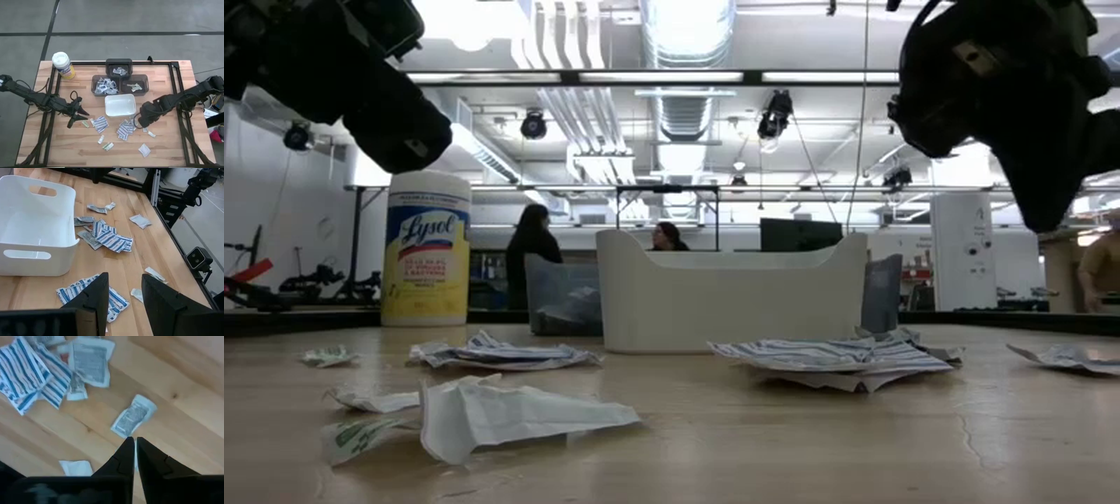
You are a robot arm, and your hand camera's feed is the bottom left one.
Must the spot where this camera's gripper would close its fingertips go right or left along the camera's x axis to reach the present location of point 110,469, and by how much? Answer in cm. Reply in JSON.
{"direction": "left", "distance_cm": 1.9}

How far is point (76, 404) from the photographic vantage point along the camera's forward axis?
20.2cm

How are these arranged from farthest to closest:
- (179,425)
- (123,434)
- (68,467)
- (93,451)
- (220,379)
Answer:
(68,467) → (93,451) → (123,434) → (179,425) → (220,379)

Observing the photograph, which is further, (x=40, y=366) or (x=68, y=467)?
(x=68, y=467)

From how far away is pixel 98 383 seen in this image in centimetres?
17.6

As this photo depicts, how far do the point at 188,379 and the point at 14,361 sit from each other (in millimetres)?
201

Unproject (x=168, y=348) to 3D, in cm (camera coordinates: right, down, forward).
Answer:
(5.4, -6.9, 14.1)

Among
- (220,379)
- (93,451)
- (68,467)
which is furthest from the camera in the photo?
(68,467)

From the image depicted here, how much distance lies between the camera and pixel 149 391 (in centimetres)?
16.4

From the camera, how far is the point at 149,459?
0.243 ft

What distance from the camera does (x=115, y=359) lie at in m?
0.162

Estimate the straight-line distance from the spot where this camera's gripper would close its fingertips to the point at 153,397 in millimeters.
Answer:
77

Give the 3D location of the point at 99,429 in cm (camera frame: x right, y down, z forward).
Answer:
(-1.7, 1.3, 20.7)

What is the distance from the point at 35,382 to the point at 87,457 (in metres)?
0.125

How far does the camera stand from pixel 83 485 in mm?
34

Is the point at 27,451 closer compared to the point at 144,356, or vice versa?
the point at 144,356

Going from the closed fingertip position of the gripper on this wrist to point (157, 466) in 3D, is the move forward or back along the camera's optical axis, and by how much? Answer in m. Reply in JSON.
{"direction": "back", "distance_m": 0.043}

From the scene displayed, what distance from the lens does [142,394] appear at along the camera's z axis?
0.168 metres

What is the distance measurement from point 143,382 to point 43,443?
0.621ft

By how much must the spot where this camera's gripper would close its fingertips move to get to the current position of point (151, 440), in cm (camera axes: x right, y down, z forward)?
(3.2, 0.8, 8.1)

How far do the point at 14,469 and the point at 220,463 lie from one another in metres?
0.353

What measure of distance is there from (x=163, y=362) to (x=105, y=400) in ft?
0.256

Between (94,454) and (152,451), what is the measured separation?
0.529 ft

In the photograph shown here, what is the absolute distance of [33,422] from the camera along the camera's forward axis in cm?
24.0

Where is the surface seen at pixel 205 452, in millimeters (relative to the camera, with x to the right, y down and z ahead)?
(112, 39, 173)

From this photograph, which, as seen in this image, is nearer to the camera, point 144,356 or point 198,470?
point 144,356

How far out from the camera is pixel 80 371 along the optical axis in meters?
0.170
